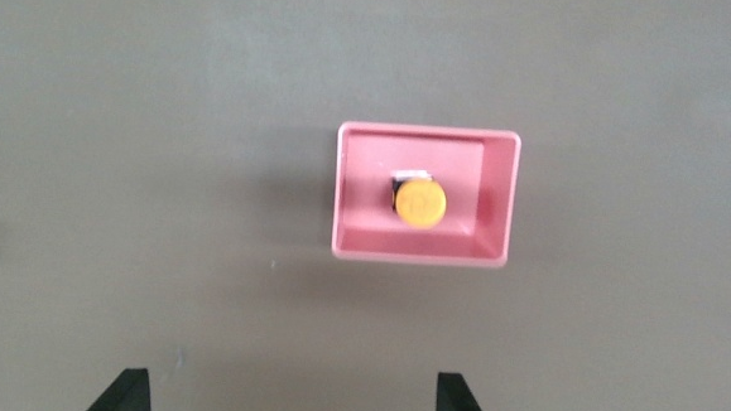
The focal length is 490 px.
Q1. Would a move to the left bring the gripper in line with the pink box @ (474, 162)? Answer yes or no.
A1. no

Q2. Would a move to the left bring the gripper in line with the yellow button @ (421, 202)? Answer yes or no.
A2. no

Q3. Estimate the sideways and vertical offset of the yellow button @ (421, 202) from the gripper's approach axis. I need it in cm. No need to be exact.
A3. right by 8 cm, up by 4 cm

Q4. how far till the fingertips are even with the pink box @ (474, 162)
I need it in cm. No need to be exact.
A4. 30 cm

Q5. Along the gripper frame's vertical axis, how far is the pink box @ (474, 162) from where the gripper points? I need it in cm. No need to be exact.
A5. up by 7 cm

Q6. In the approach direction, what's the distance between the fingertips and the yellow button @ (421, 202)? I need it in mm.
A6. 223 mm

